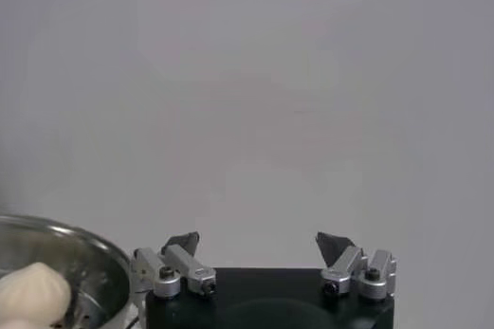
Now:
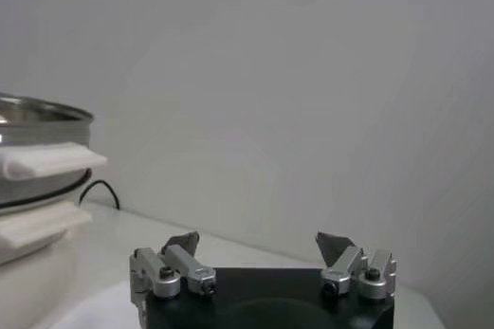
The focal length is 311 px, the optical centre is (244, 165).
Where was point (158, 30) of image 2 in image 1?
[242, 150]
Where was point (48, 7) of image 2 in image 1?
[141, 114]
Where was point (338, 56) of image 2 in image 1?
[476, 214]
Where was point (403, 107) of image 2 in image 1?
out of view
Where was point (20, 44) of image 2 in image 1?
[110, 145]
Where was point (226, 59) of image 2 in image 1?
[316, 193]
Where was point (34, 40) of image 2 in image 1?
[122, 143]
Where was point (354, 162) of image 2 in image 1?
out of view
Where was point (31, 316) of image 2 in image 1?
out of view
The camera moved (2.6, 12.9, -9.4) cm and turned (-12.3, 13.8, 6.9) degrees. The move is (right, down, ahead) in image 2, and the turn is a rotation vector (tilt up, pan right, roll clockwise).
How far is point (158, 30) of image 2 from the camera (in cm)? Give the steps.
Same point in image 1: (242, 150)
Lens distortion: small
With the camera's turn undone = (242, 150) rotated by (12.3, -13.8, -6.9) degrees = (158, 85)
Parallax in y = 85 - 30 = 55 px
Pixels from centre = 85 - 165 = -80 px
Depth = (focal length * move down - pixels from centre * move ahead) / parallax = (311 * 12.9 - (-80) * (-9.4)) / 55 = (4011.9 - 752) / 55 = 3259.9 / 55 = 59.3 cm
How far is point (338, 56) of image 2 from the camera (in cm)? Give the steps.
Same point in image 1: (476, 214)
Lens distortion: small
With the camera's turn undone = (476, 214) rotated by (12.3, -13.8, -6.9) degrees = (375, 124)
Parallax in y = 124 - 56 = 68 px
Pixels from centre = 124 - 165 = -41 px
Depth = (focal length * move down - pixels from centre * move ahead) / parallax = (311 * 12.9 - (-41) * (-9.4)) / 68 = (4011.9 - 385.4) / 68 = 3626.5 / 68 = 53.3 cm
